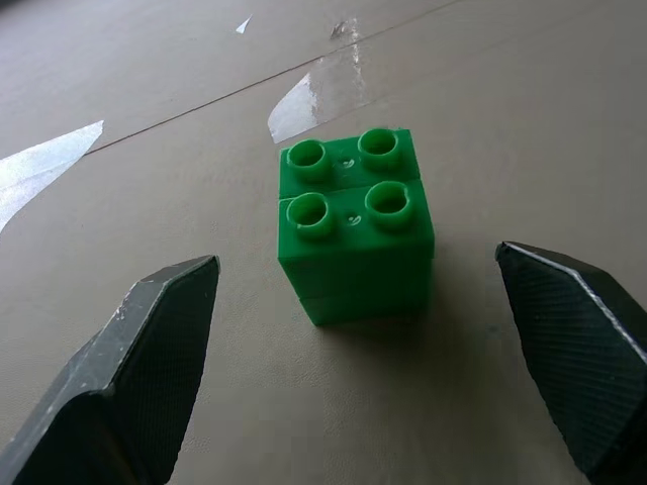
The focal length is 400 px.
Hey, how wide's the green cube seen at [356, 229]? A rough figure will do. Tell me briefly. Looks like 0.03 m.
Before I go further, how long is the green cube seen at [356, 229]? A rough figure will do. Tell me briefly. close to 0.05 m
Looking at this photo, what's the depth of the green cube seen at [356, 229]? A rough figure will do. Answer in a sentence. The camera is 0.09 m from the green cube seen at [356, 229].
